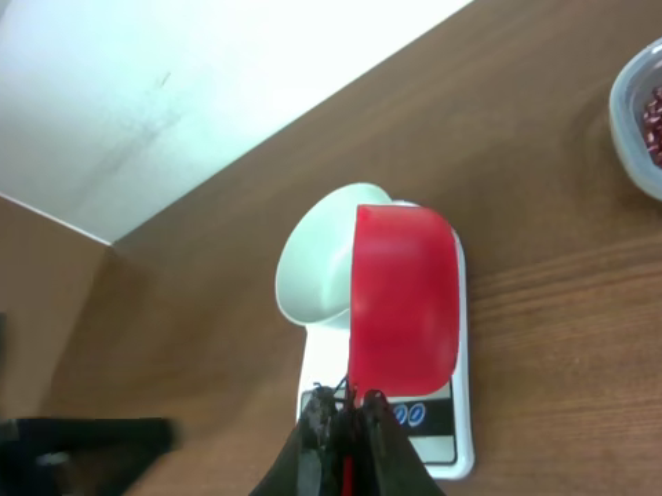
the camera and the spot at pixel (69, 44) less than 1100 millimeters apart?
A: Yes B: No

A: Yes

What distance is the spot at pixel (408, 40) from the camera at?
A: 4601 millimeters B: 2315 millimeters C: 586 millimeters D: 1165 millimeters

C: 586 millimeters

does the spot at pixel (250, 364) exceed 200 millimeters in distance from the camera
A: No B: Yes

B: Yes

